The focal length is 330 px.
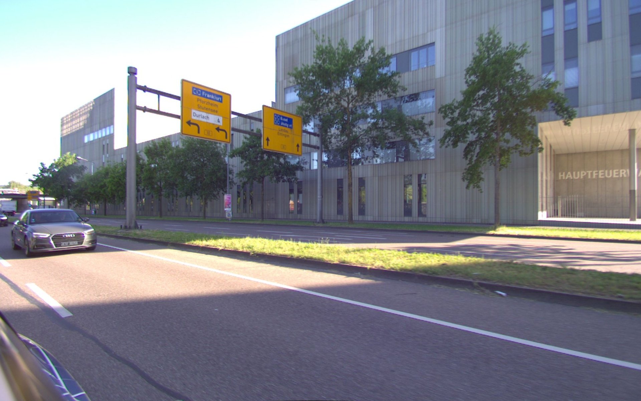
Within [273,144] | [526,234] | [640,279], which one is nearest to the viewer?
[640,279]

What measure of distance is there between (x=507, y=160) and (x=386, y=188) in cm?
1127

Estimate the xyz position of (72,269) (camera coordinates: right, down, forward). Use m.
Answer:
(-5.78, 1.62, 7.92)

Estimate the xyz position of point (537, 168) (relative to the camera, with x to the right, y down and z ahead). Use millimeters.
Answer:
(15666, -2145, 23552)

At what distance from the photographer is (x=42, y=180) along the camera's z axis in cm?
6698

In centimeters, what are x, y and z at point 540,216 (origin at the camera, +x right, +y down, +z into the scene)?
(1578, 114, 2336)

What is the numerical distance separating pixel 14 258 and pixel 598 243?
71.0 ft

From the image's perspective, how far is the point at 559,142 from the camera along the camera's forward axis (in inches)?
1196

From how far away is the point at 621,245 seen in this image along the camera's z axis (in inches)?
516

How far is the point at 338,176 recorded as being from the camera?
113 feet

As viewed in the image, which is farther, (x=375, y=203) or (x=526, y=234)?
(x=375, y=203)

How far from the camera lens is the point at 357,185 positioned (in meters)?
32.9

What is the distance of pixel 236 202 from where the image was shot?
1770 inches

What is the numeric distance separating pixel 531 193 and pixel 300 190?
2226cm

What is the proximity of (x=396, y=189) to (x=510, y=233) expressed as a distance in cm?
1322

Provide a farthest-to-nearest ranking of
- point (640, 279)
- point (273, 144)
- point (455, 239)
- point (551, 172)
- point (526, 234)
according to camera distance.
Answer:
point (551, 172) > point (273, 144) > point (526, 234) > point (455, 239) > point (640, 279)

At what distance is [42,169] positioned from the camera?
73.9m

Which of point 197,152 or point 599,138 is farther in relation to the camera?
point 197,152

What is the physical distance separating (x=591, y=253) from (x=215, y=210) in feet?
145

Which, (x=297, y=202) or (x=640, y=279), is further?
(x=297, y=202)

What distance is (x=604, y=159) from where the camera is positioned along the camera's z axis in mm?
35040

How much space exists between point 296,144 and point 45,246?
16848 mm

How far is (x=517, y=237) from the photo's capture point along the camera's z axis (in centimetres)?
1708
